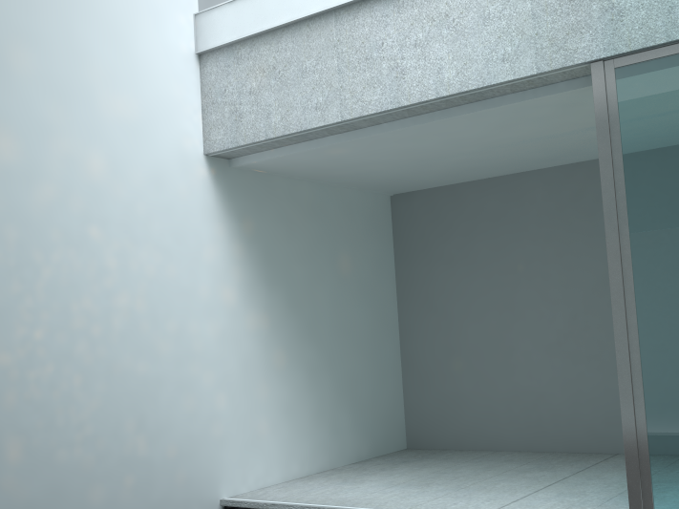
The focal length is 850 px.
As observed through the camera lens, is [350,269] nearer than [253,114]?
No

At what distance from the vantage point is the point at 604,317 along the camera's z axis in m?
5.65

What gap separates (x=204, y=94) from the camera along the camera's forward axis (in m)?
5.19

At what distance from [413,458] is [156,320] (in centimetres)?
227

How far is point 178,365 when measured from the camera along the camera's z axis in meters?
4.84

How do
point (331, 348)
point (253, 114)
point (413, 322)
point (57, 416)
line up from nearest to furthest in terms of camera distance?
point (57, 416) → point (253, 114) → point (331, 348) → point (413, 322)

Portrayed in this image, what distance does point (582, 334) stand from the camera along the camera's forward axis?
18.8 ft

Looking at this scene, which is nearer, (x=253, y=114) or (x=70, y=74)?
(x=70, y=74)

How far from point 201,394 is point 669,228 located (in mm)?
2786

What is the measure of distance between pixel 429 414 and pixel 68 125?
11.4ft

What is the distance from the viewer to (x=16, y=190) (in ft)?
13.7

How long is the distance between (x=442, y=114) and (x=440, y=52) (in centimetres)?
35

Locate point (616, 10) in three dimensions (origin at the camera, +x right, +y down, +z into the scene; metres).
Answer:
(1.21, -1.07, 3.65)

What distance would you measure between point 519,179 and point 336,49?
6.79 feet

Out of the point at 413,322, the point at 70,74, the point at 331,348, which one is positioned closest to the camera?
the point at 70,74

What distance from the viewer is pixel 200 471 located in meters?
4.88

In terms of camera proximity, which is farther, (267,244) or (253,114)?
(267,244)

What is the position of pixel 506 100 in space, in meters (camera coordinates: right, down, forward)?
(0.83, -0.77, 4.19)

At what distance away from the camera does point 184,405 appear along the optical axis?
4845mm

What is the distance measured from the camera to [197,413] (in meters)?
4.91

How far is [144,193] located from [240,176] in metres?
0.79

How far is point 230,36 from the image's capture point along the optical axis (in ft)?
16.5

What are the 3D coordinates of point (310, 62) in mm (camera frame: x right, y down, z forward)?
(-156, -1058, 4692)
